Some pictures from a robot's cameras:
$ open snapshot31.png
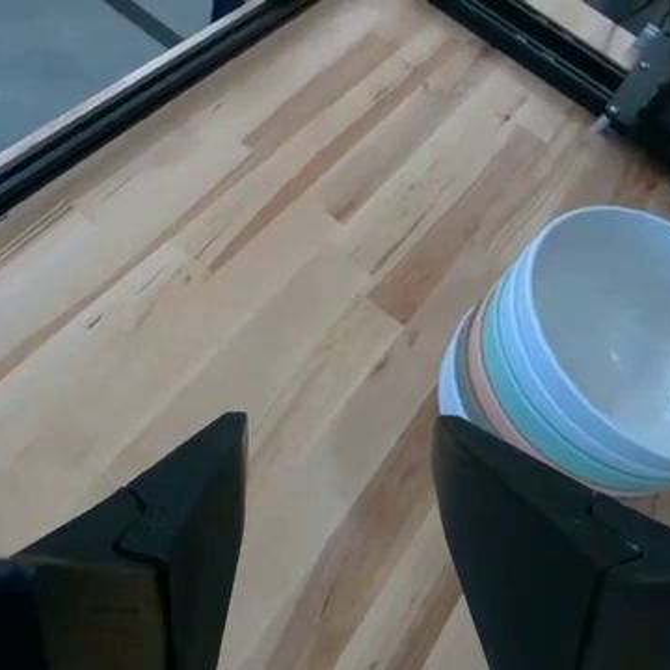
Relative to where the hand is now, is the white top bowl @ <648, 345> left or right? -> right
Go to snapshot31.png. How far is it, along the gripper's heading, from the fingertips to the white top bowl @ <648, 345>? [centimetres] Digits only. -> 23.4
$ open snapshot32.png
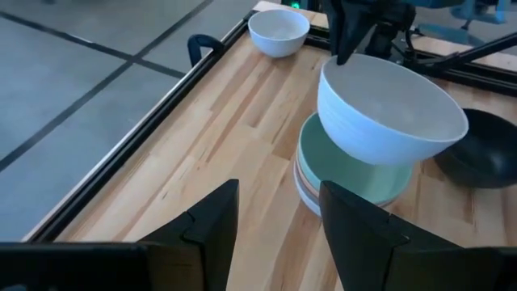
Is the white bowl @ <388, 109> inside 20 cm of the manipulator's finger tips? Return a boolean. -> False
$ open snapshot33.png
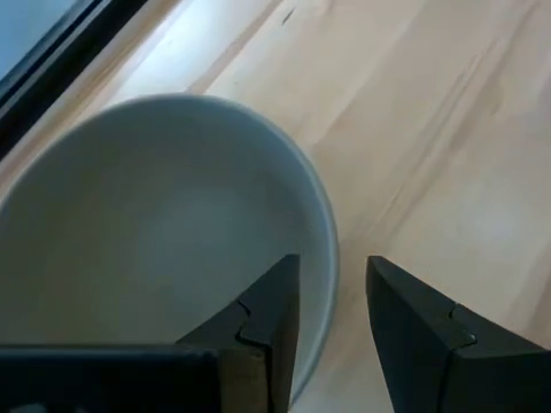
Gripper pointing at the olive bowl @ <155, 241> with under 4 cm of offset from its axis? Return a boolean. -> False
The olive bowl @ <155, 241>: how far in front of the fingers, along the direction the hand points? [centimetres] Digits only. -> 7.6
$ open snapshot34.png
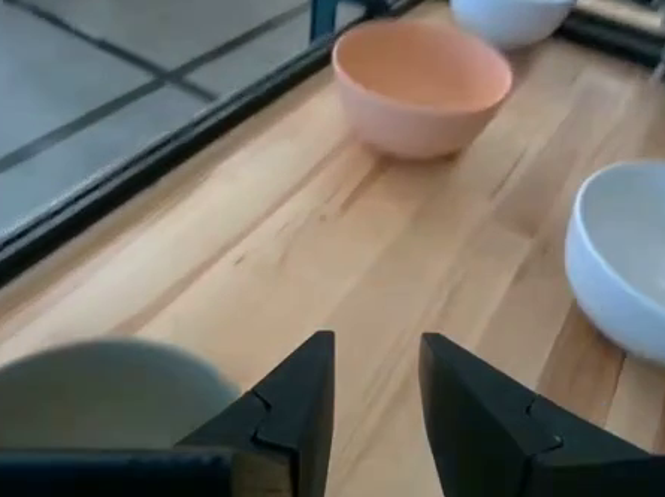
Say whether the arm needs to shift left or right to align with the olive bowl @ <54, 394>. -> left
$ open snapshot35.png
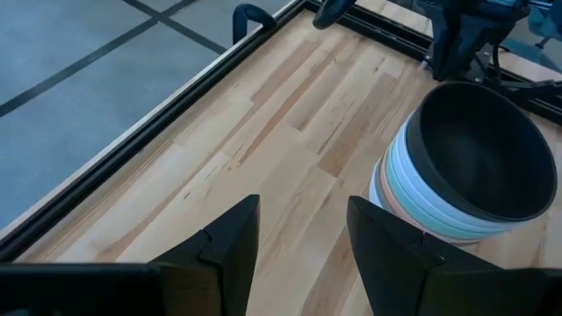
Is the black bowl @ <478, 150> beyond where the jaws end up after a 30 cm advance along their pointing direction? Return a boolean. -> False
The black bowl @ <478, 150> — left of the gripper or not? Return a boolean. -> False
